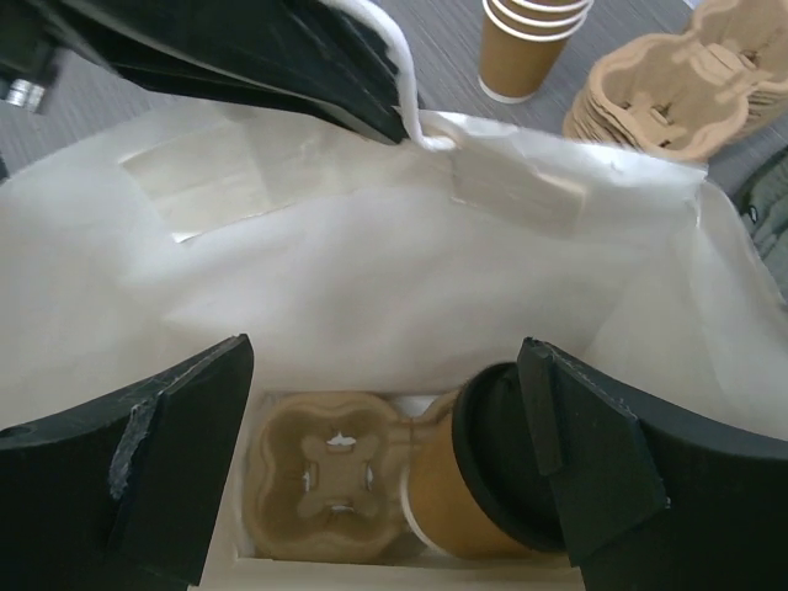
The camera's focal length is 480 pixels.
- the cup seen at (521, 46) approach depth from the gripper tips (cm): 33.2
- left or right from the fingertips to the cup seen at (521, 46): right
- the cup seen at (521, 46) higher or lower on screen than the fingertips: higher
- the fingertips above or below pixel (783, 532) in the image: above
